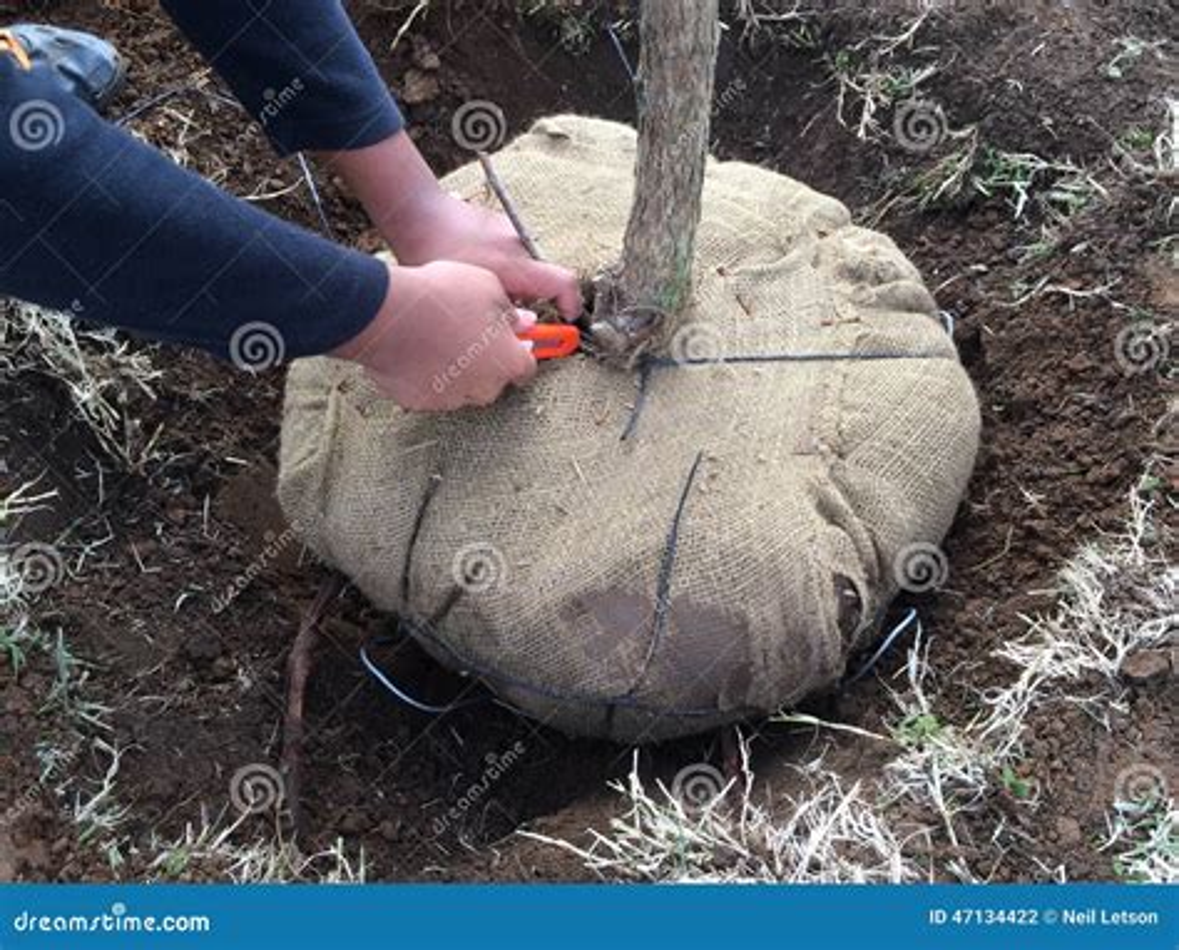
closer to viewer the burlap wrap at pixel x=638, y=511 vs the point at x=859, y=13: the burlap wrap at pixel x=638, y=511
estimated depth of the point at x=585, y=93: 1.84 metres
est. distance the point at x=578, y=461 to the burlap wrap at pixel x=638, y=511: 0.05 metres
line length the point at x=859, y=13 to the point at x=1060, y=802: 0.74 metres
